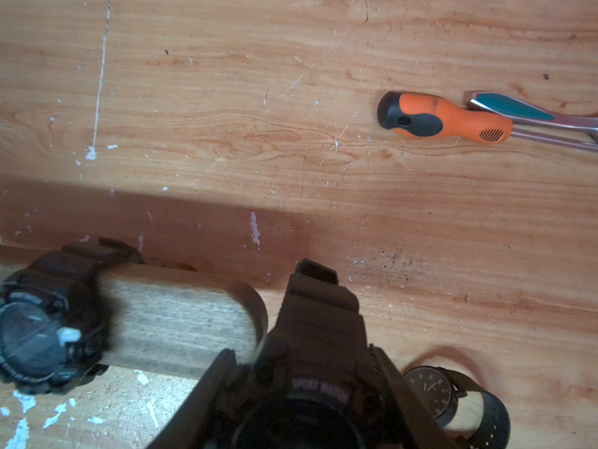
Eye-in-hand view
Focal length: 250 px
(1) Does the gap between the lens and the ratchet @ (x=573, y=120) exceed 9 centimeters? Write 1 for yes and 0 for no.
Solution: 1
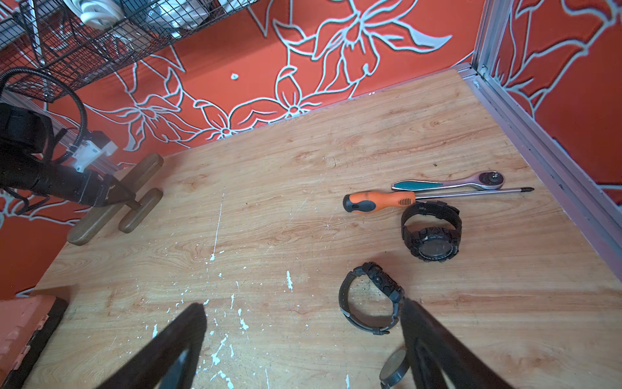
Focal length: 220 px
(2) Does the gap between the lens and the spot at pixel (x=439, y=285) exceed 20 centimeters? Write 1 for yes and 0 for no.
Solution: 1
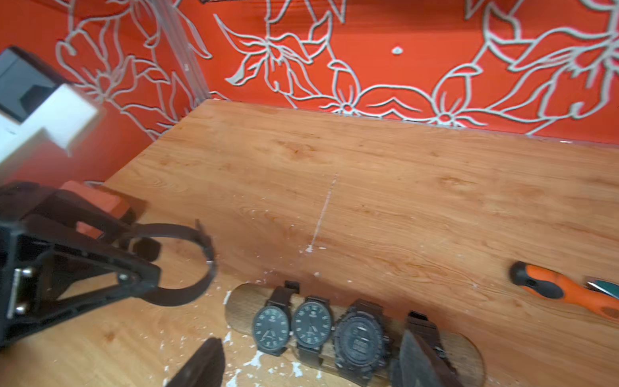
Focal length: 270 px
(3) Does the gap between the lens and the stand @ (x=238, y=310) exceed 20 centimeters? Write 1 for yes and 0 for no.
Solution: 1
